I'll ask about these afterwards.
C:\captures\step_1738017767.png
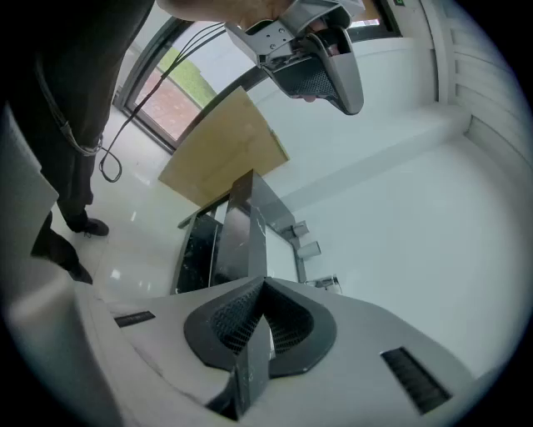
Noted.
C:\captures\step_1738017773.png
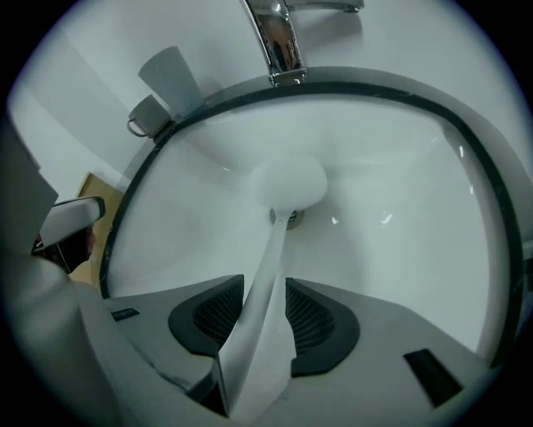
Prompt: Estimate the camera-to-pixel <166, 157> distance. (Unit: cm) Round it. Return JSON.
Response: {"value_cm": 20}

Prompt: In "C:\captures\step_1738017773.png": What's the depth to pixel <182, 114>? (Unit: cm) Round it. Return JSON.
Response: {"value_cm": 18}

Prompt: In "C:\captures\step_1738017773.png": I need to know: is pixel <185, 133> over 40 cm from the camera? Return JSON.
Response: {"value": false}

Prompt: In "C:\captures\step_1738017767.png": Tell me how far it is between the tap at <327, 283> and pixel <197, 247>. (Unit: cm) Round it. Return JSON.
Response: {"value_cm": 88}

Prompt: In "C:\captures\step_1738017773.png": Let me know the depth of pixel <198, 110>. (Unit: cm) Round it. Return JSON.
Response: {"value_cm": 18}

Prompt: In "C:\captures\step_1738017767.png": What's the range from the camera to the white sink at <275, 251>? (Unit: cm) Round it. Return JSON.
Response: {"value_cm": 55}

